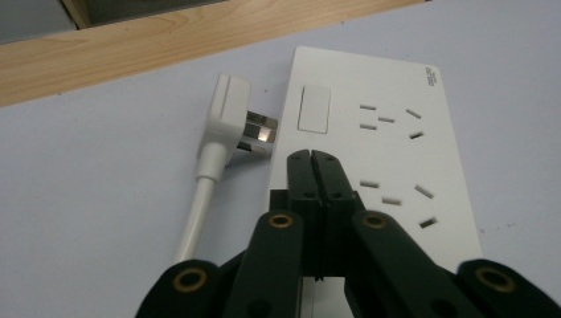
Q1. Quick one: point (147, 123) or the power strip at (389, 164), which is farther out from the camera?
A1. point (147, 123)

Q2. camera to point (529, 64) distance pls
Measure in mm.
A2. 211 millimeters

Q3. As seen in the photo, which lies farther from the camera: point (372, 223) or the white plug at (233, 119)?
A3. the white plug at (233, 119)

